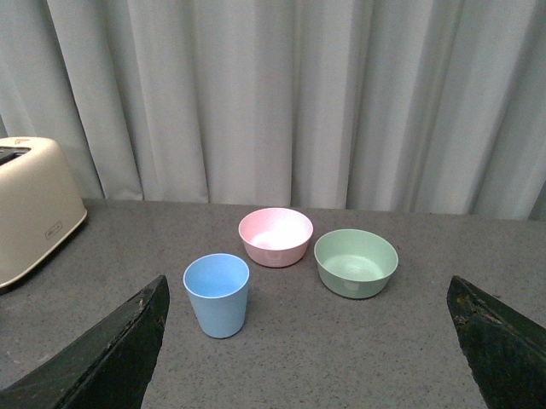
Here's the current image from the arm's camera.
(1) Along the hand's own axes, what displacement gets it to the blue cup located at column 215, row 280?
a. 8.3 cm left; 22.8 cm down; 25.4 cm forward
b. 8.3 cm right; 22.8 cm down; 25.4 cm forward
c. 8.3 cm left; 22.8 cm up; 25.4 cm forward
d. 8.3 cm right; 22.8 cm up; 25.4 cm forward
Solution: a.
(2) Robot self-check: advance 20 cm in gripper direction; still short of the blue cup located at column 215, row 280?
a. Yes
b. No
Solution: a.
